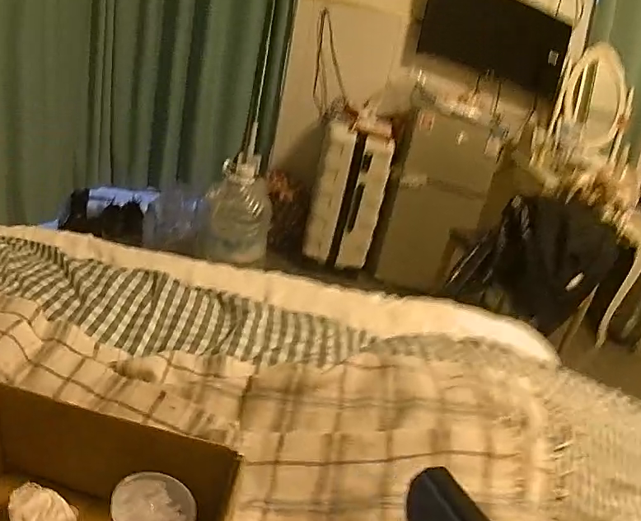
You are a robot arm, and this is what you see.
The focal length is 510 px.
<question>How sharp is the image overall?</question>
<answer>Somewhat blurry and grainy</answer>
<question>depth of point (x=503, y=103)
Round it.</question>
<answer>2.3 m</answer>
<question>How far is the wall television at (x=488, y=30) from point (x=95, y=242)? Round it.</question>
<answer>2.0 m</answer>
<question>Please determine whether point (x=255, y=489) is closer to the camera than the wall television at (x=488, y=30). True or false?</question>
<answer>True</answer>
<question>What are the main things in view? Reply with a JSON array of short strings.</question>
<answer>["bed", "plaid blanket", "checkered cloth", "cardboard box", "green curtains", "large clear water bottle", "white suitcase", "small refrigerator", "television", "vanity table with oval mirror", "dark clothing"]</answer>
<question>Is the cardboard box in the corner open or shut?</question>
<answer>The cardboard box is open at the top.</answer>
